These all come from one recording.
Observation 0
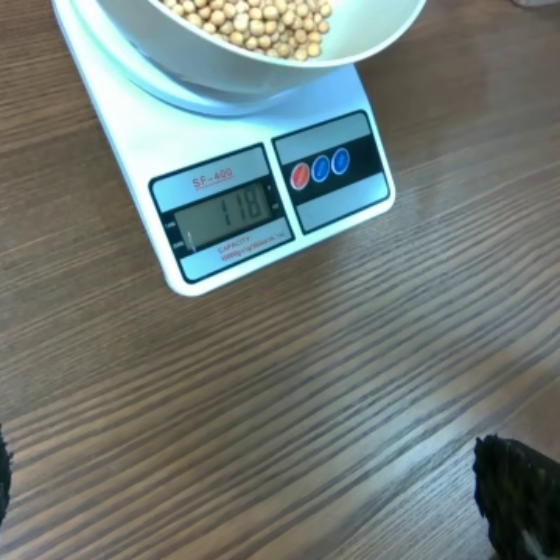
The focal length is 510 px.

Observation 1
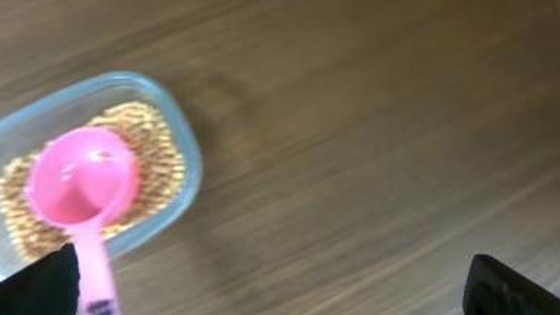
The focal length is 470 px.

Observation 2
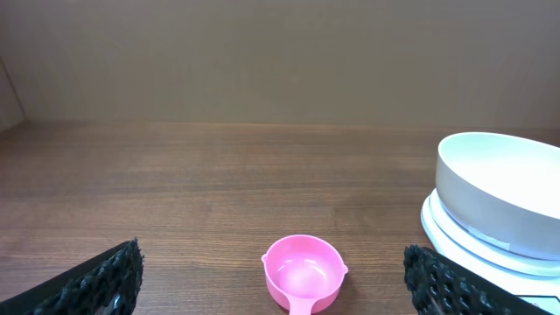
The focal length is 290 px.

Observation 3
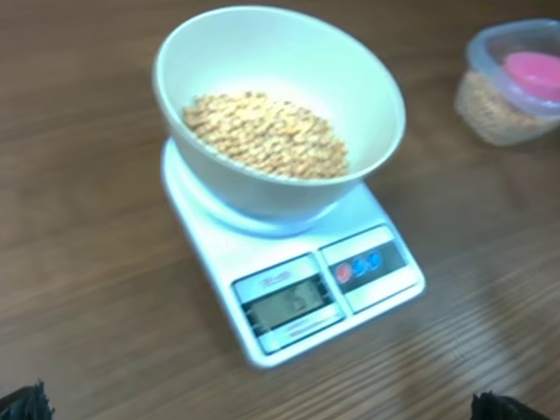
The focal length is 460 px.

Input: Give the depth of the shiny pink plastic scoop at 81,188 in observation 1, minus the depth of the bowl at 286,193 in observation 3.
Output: 7.1 centimeters
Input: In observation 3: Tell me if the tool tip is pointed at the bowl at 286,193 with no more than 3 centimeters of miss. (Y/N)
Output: Y
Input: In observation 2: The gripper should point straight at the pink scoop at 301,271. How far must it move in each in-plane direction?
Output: Right by 2.2 centimeters, down by 15.8 centimeters
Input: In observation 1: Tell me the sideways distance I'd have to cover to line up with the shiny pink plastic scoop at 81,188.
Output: Left by 14.0 centimeters
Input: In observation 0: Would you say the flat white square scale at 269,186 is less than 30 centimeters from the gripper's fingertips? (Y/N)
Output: Y
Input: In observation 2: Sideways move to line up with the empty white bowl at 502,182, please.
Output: Right by 28.0 centimeters
